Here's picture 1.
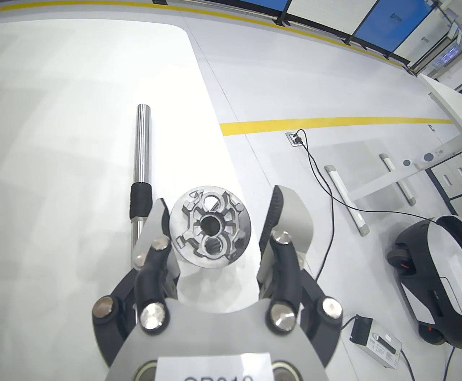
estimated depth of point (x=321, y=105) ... 1.53 m.
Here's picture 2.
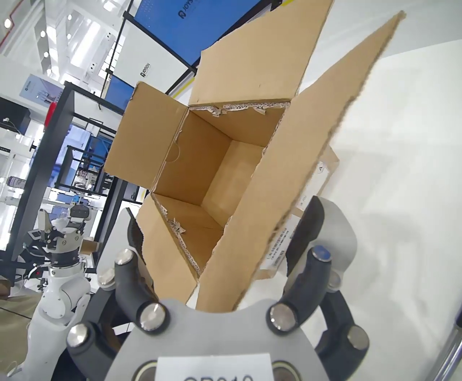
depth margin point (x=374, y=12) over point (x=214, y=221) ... 0.44 m.
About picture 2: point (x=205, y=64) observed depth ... 0.39 m.
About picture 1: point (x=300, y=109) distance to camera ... 1.40 m.
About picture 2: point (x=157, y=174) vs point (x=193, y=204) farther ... Point (x=193, y=204).
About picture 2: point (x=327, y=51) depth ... 1.09 m.
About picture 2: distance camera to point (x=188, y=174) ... 0.50 m.
